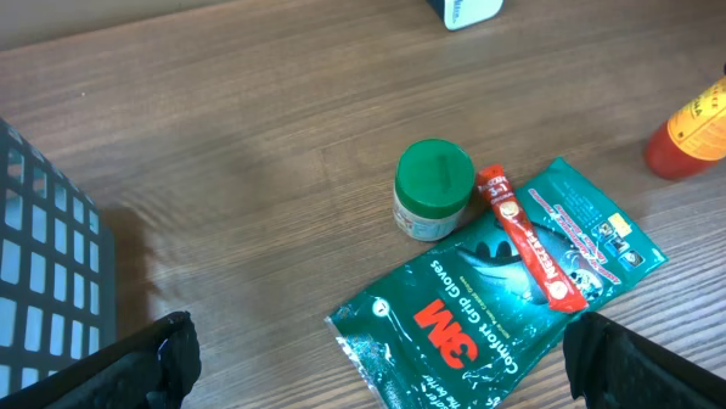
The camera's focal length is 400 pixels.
(1) Which of the bottle at <720, 118> or the green pouch would come nearer the other if slid leftward in the camera's view?
Solution: the bottle
(2) If the green lid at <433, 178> tows the bottle at <720, 118> behind it, which way is the pair heading in the image, left or right?
Solution: left
(3) If the photo were a map with north at the top, would the bottle at <720, 118> be south of the green pouch?
Solution: no
